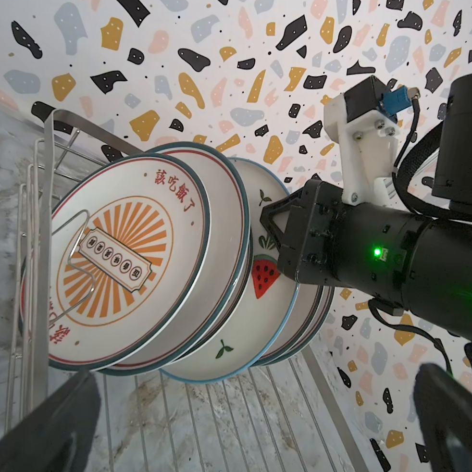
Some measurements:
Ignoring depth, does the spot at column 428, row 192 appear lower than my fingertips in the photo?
no
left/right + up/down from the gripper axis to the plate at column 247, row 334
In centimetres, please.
0.5 centimetres to the left and 12.6 centimetres down
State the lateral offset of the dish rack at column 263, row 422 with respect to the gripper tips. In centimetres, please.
1.3 centimetres to the right
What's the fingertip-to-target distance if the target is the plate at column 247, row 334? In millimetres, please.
187 millimetres
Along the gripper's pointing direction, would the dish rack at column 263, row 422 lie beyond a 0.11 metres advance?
yes
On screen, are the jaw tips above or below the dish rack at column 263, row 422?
above
